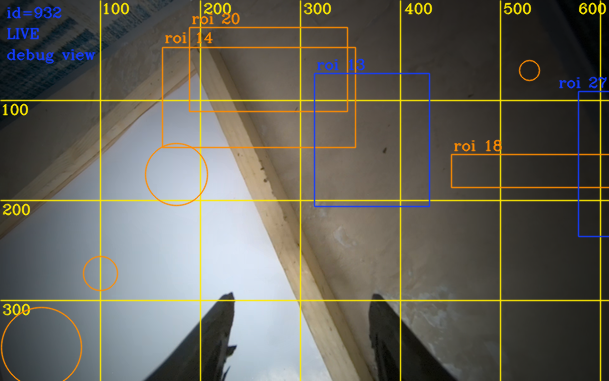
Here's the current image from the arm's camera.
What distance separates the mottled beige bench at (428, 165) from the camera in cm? ~12.5 cm
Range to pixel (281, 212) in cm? ~13.4 cm
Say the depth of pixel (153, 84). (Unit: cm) ~18.1 cm
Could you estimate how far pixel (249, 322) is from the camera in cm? ~14.7 cm
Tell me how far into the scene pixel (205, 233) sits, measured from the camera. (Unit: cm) ~16.0 cm
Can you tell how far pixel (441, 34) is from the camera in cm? ~12.9 cm
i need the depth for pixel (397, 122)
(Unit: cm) ~13.2 cm
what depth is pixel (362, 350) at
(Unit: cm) ~12.9 cm
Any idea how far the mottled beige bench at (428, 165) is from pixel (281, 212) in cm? ~9.2 cm
